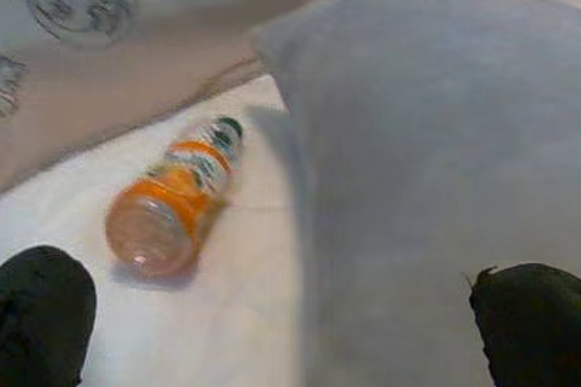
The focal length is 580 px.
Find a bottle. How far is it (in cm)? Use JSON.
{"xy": [158, 219], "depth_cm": 34.3}
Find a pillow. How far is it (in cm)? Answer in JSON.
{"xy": [484, 124], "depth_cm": 23.8}
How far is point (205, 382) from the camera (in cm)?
31.0
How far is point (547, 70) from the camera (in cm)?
25.2
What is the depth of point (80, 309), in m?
0.093
